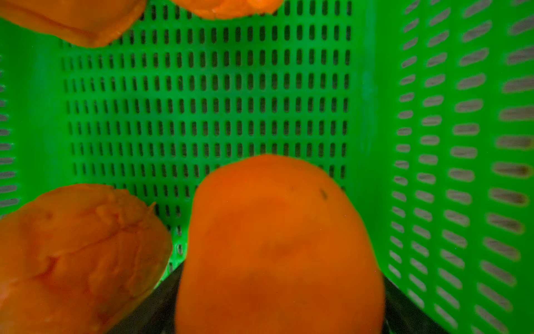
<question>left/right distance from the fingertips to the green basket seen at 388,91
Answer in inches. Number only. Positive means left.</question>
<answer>-2.5</answer>
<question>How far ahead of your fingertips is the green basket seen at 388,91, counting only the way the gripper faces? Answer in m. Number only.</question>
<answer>0.043</answer>
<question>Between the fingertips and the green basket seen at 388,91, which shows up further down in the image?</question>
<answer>the fingertips</answer>
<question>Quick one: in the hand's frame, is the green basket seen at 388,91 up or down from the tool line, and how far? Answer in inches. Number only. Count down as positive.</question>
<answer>-2.9</answer>
